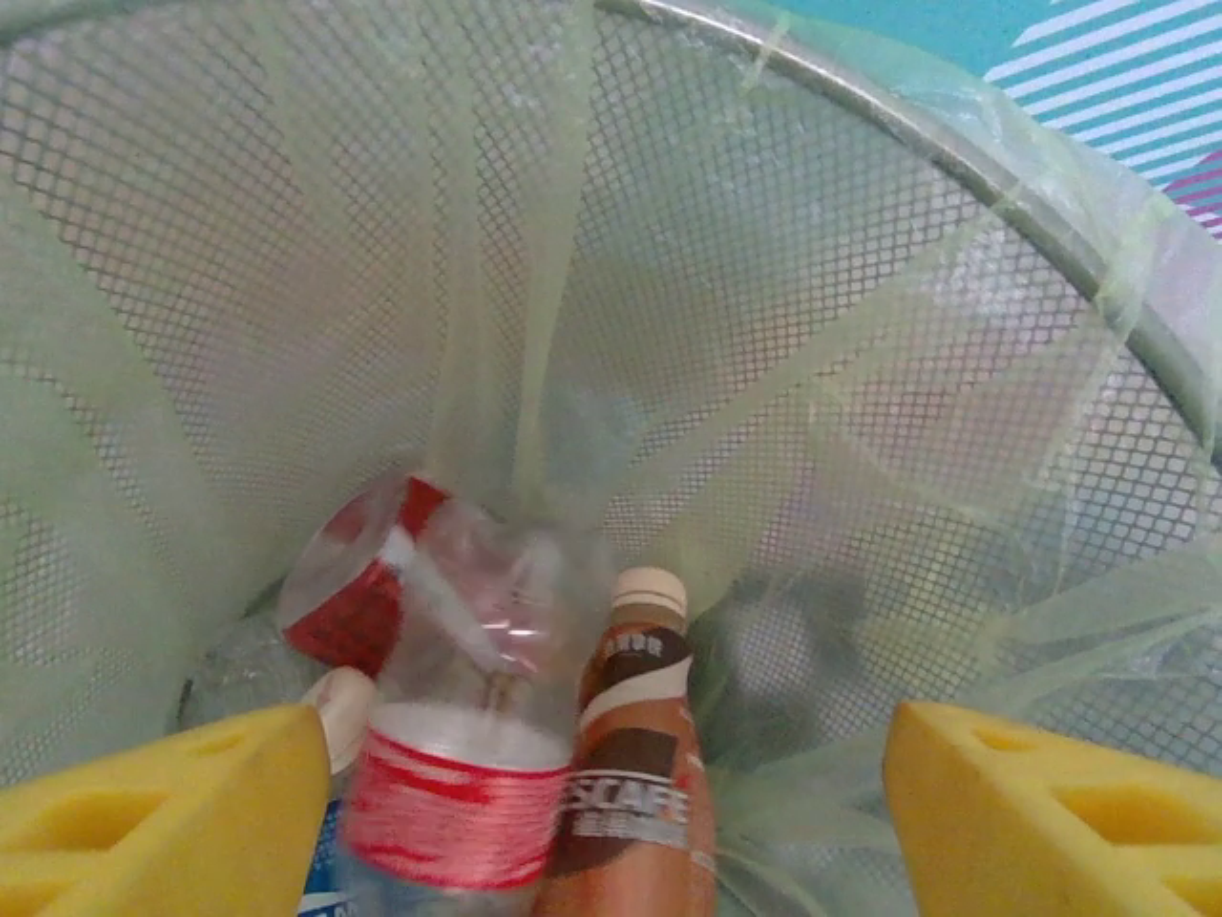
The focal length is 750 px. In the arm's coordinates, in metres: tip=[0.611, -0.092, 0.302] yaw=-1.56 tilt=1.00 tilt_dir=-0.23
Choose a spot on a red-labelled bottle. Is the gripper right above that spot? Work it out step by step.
Red-labelled bottle: at (449, 812)
Going straight down, the gripper lands at: (436, 814)
Gap right in the picture ≈ 0.004 m
Gap up in the picture ≈ 0.000 m
Picture right, in the arm's axes = (cos(yaw), sin(yaw)) = (cos(-1.56), sin(-1.56)) = (0.011, -1.000)
Picture up, in the arm's axes = (-sin(yaw), cos(yaw)) = (1.000, 0.011)
Move = gap right × picture right + gap up × picture up = 0.004 × (0.011, -1.000) + 0.000 × (1.000, 0.011) = (0.000, -0.004) m
New position = tip + move = (0.611, -0.092) + (0.000, -0.004) = (0.611, -0.096) m
Distance to move = √(0.000² + (-0.004)²) = 0.004 m
Lined up (within 0.02 m)? 0.004 < 0.02, so yes
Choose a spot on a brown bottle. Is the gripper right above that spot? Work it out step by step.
Brown bottle: at (640, 803)
Going straight down, the gripper lands at: (436, 814)
Gap right in the picture ≈ 0.065 m
Gap up in the picture ≈ 0.005 m
Picture right, in the arm's axes = (cos(yaw), sin(yaw)) = (cos(-1.56), sin(-1.56)) = (0.011, -1.000)
Picture up, in the arm's axes = (-sin(yaw), cos(yaw)) = (1.000, 0.011)
Move = gap right × picture right + gap up × picture up = 0.065 × (0.011, -1.000) + 0.005 × (1.000, 0.011) = (0.006, -0.065) m
New position = tip + move = (0.611, -0.092) + (0.006, -0.065) = (0.617, -0.157) m
Distance to move = √(0.006² + (-0.065)²) = 0.065 m
Lined up (within 0.02 m)? 0.065 ≥ 0.02, so no
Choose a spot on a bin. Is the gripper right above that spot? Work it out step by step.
Bin: at (860, 383)
Going straight down, the gripper lands at: (436, 814)
Gap right in the picture ≈ 0.088 m
Gap up in the picture ≈ 0.101 m
Picture right, in the arm's axes = (cos(yaw), sin(yaw)) = (cos(-1.56), sin(-1.56)) = (0.011, -1.000)
Picture up, in the arm's axes = (-sin(yaw), cos(yaw)) = (1.000, 0.011)
Move = gap right × picture right + gap up × picture up = 0.088 × (0.011, -1.000) + 0.101 × (1.000, 0.011) = (0.102, -0.087) m
New position = tip + move = (0.611, -0.092) + (0.102, -0.087) = (0.713, -0.179) m
Distance to move = √(0.102² + (-0.087)²) = 0.134 m
Lined up (within 0.02 m)? 0.134 ≥ 0.02, so no
